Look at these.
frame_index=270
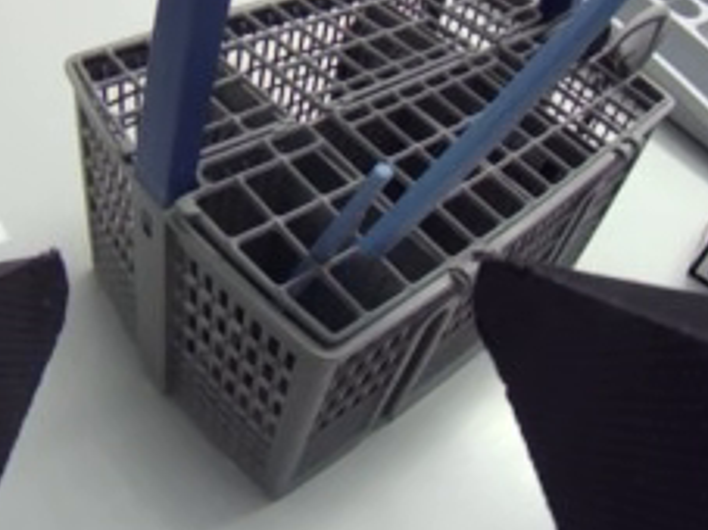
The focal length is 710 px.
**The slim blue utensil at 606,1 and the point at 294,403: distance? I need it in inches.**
It's about 5.4 inches.

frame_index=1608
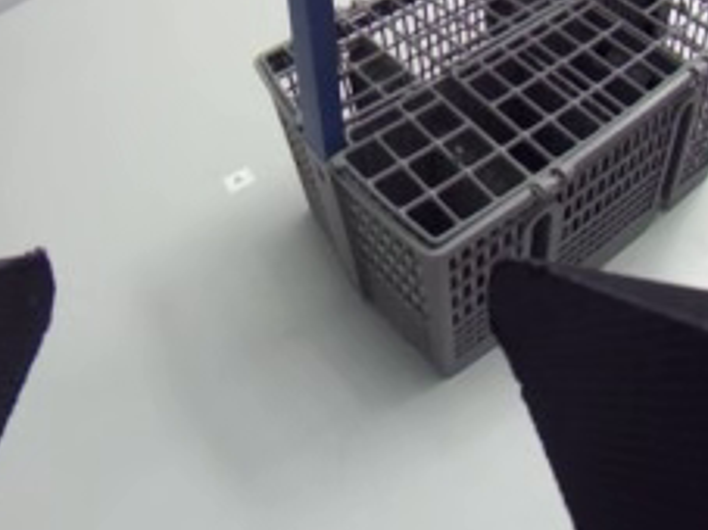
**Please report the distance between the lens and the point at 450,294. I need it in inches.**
About 11.4 inches.

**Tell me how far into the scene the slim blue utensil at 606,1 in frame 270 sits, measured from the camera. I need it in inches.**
It's about 4.9 inches away.

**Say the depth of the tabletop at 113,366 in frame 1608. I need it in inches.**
Looks like 15.1 inches.

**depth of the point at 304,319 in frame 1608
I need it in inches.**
15.2 inches or so.

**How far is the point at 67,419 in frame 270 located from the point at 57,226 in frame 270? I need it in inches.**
I get 4.3 inches.

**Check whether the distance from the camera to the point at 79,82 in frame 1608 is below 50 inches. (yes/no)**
yes

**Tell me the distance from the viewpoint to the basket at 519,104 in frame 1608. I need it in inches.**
Maybe 12.0 inches.

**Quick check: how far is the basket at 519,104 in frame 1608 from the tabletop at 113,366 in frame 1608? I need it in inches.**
They're about 10.2 inches apart.

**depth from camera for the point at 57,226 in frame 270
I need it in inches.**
Depth: 13.0 inches.

